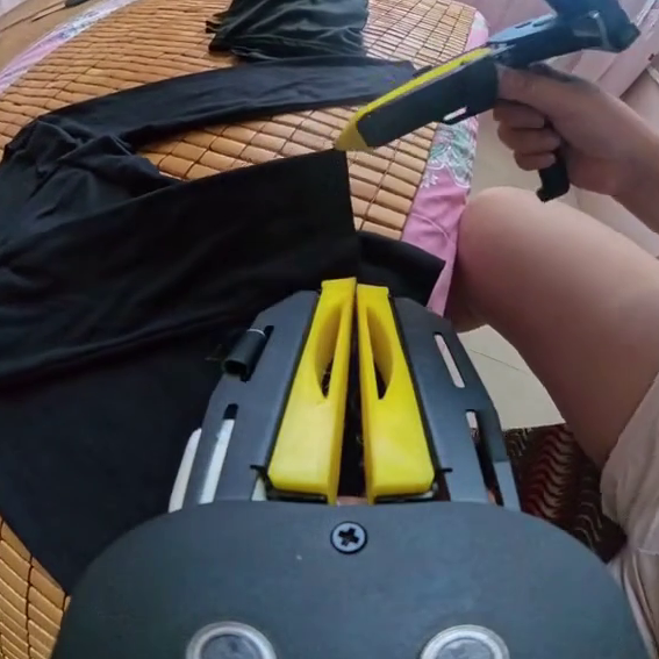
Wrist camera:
- need distance the spot at (x=566, y=314) to the spot at (x=611, y=495)
[centimetres] No need to be exact. Reply in plain English.
- The distance from the spot at (x=566, y=314) to the spot at (x=611, y=495) is 17 centimeters.
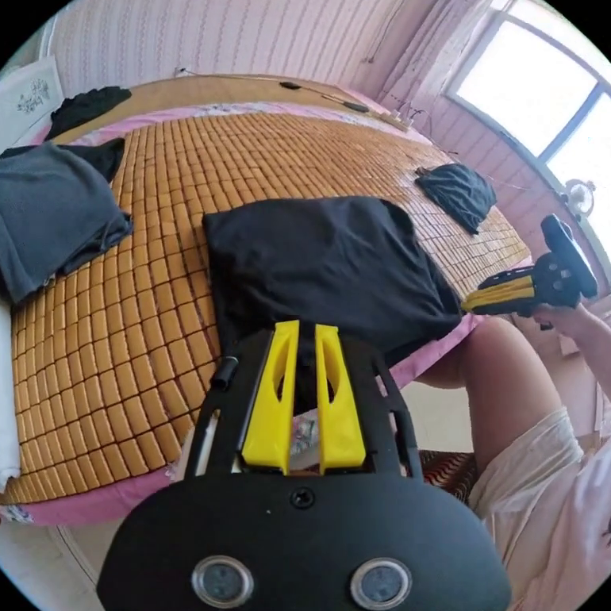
- need distance the spot at (x=178, y=302) to the spot at (x=391, y=141)
[centimetres] No need to be exact. Reply in plain English.
- The distance from the spot at (x=178, y=302) to the spot at (x=391, y=141) is 93 centimeters.
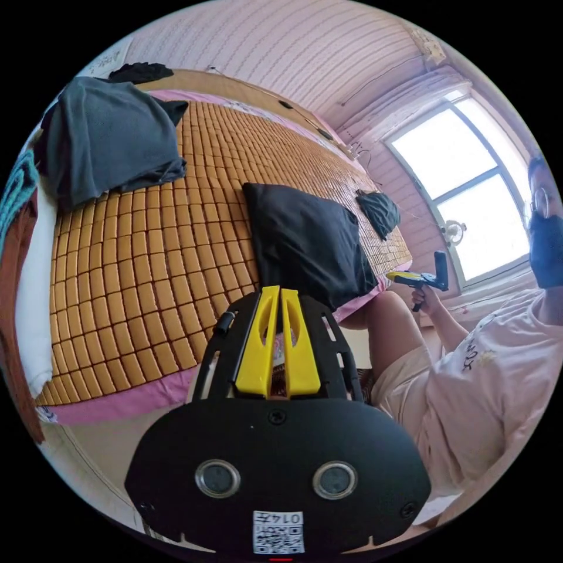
- need distance the spot at (x=299, y=355) to the spot at (x=192, y=360)
[centimetres] No need to be exact. Reply in plain English.
- The distance from the spot at (x=299, y=355) to the spot at (x=192, y=360) is 15 centimeters.
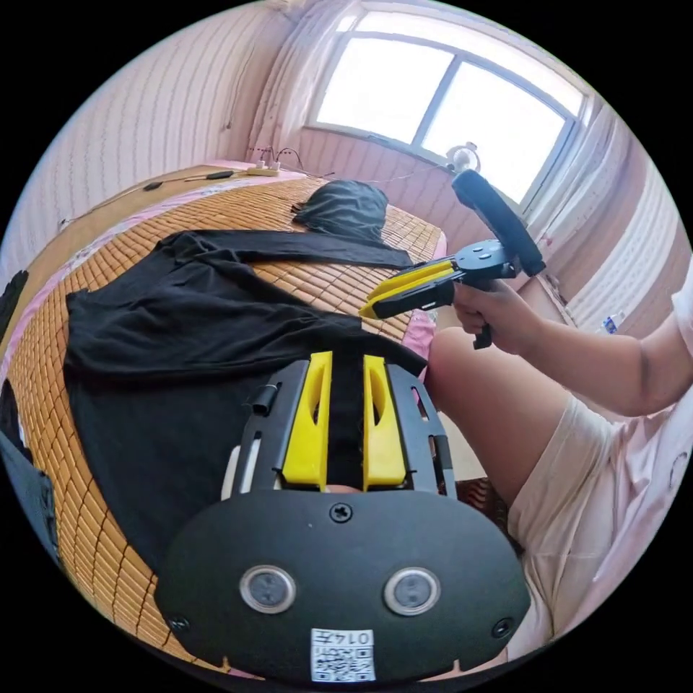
- need distance the spot at (x=236, y=305) to the spot at (x=464, y=520)
[centimetres] No need to be exact. Reply in plain English.
- The distance from the spot at (x=236, y=305) to the spot at (x=464, y=520) is 28 centimeters.
